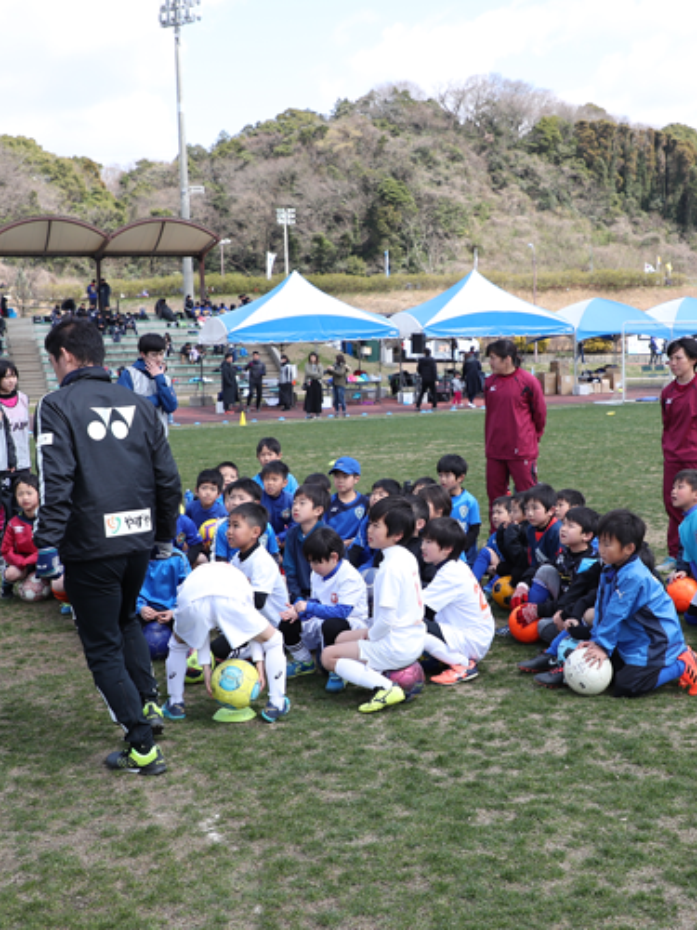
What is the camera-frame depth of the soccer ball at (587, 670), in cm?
493.8
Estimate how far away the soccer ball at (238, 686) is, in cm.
473.8
